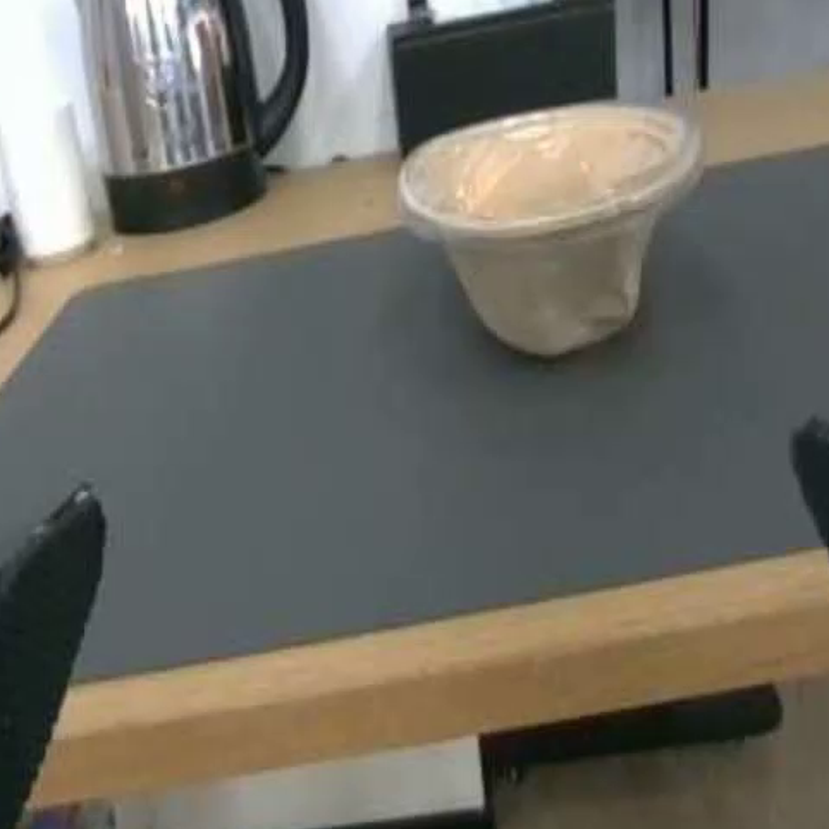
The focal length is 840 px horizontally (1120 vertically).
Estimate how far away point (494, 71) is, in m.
0.737
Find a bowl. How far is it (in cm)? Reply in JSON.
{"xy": [559, 277], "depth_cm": 37.2}
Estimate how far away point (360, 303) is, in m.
0.516
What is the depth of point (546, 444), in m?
0.345
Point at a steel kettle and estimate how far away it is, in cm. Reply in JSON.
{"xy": [186, 126], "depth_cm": 72.5}
